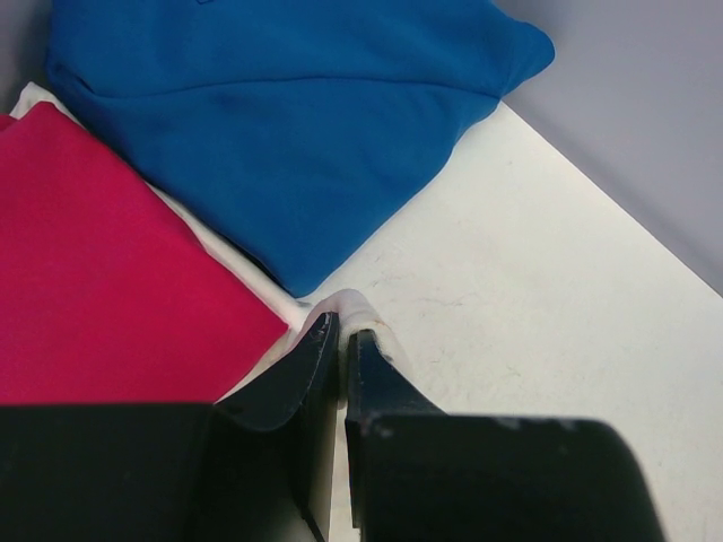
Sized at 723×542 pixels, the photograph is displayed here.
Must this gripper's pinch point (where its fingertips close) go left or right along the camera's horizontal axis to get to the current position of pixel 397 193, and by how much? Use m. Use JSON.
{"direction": "right", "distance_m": 0.036}

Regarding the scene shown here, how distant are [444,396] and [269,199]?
226 mm

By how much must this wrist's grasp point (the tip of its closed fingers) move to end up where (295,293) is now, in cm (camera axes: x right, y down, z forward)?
(-4.1, -0.5, 17.0)

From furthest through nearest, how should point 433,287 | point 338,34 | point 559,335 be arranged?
point 559,335 → point 433,287 → point 338,34

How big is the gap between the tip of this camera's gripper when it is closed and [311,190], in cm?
18.5

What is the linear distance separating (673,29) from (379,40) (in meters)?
0.224

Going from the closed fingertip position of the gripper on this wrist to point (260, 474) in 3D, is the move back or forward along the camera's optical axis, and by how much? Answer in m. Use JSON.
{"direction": "back", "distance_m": 0.103}

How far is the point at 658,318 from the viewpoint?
0.481m

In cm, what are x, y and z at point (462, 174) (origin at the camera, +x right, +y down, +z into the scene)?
(10.1, -9.9, 43.4)

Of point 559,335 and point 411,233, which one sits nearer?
point 411,233

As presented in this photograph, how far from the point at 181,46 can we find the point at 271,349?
8.18 inches

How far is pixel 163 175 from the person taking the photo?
296mm

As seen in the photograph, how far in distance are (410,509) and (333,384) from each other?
60 mm

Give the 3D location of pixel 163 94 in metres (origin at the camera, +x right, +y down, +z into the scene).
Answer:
(-0.125, -0.116, 0.280)

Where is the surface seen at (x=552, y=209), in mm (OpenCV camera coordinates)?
(202, -70, 462)

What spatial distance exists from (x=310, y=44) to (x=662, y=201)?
0.405 m

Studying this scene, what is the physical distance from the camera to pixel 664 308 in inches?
19.15

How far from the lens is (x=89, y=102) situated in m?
0.272

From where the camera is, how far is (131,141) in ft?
0.948

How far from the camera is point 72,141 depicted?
11.19 inches

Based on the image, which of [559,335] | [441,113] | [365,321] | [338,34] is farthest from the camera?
[559,335]

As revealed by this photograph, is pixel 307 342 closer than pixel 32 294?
Yes

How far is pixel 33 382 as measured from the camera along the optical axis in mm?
258

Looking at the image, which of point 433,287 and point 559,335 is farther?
point 559,335

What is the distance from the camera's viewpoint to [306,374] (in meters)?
0.093

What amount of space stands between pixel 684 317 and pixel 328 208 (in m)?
0.434

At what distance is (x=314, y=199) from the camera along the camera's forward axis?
0.316m
